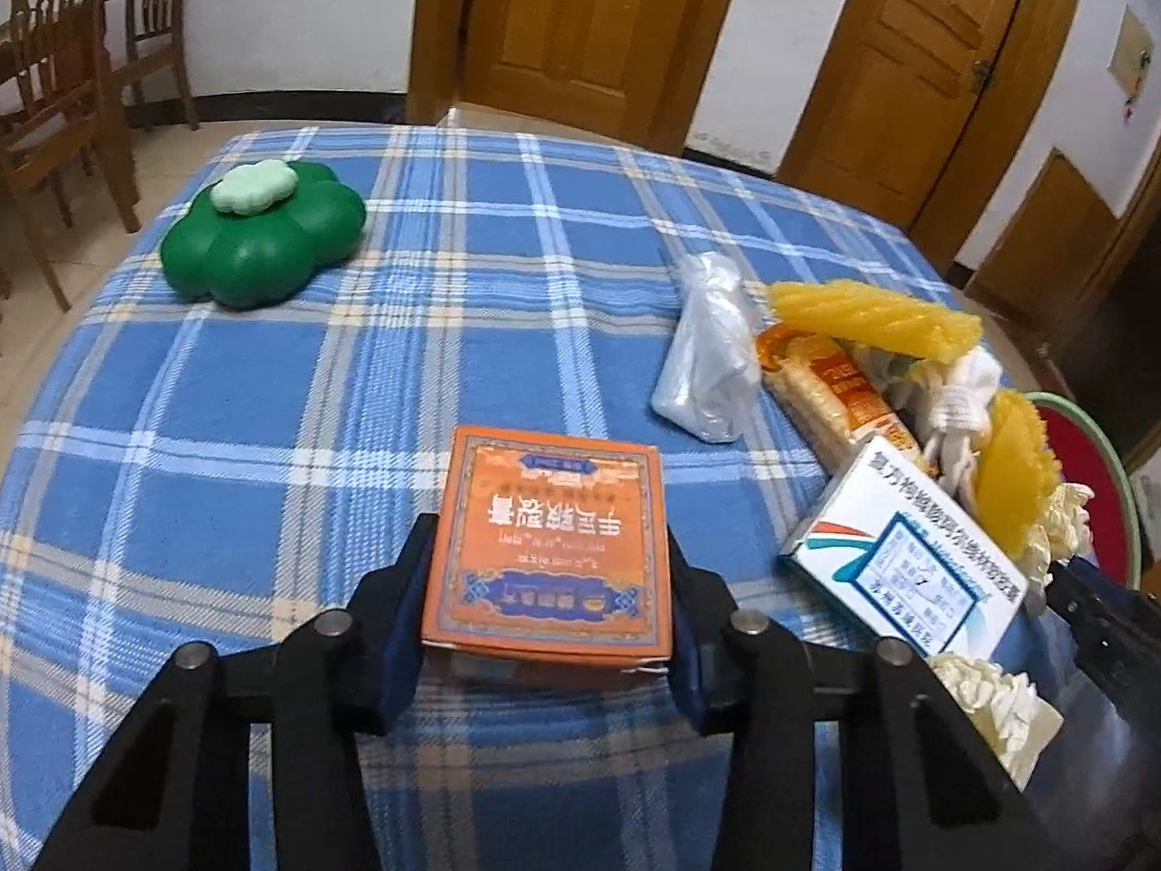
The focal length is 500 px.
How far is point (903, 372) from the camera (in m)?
0.167
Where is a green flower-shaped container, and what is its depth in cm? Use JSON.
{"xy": [243, 262], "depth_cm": 15.8}
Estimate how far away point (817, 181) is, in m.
1.736
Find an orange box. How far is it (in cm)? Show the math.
Location: (551, 537)
Opposite edges: (437, 535), (666, 562)
Span in the image = sqrt((666 - 437)^2 + (562 - 535)^2) = 231 px
Actual span ≈ 4.4 cm
Distance from the camera = focal length * actual span / span in the image = 500 * 4.4 / 231 = 9.5 cm
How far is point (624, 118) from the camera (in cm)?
167.5
